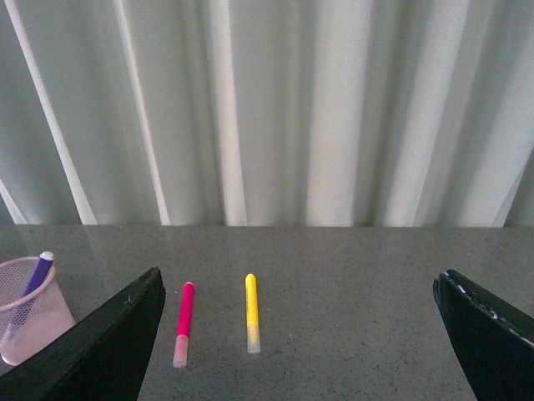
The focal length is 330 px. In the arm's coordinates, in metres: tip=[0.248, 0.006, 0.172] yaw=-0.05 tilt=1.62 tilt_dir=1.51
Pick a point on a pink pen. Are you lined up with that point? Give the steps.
Pink pen: at (188, 292)
Where the gripper would land if it went straight down: below the image
Offset right in the image ≈ -0.130 m
Offset up in the image ≈ 0.291 m
Image right, in the arm's axes = (cos(yaw), sin(yaw)) = (cos(-0.05), sin(-0.05)) = (0.999, -0.050)
Image up, in the arm's axes = (-sin(yaw), cos(yaw)) = (0.050, 0.999)
Move = offset right · image right + offset up · image up = -0.130 · (0.999, -0.050) + 0.291 · (0.050, 0.999) = (-0.115, 0.297) m
Goal = tip + move = (0.248, 0.006) + (-0.115, 0.297) = (0.133, 0.303) m
Length of the move = √((-0.115)² + 0.297²) = 0.318 m
Lined up (within 0.02 m)? 0.318 ≥ 0.02, so no
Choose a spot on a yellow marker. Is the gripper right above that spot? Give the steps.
Yellow marker: at (253, 322)
Where the gripper would land if it went straight down: below the image
Offset right in the image ≈ -0.034 m
Offset up in the image ≈ 0.237 m
Image right, in the arm's axes = (cos(yaw), sin(yaw)) = (cos(-0.05), sin(-0.05)) = (0.999, -0.050)
Image up, in the arm's axes = (-sin(yaw), cos(yaw)) = (0.050, 0.999)
Move = offset right · image right + offset up · image up = -0.034 · (0.999, -0.050) + 0.237 · (0.050, 0.999) = (-0.022, 0.238) m
Goal = tip + move = (0.248, 0.006) + (-0.022, 0.238) = (0.226, 0.244) m
Length of the move = √((-0.022)² + 0.238²) = 0.239 m
Lined up (within 0.02 m)? 0.239 ≥ 0.02, so no
